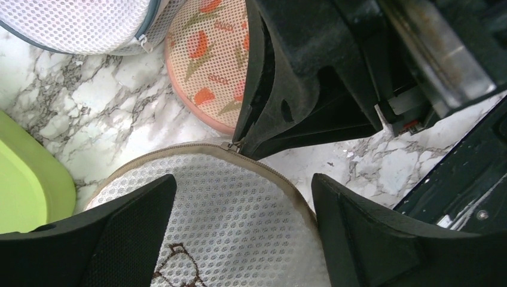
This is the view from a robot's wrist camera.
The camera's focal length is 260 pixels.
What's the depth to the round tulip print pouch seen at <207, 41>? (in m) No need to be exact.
0.27 m
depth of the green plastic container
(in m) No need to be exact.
0.24 m
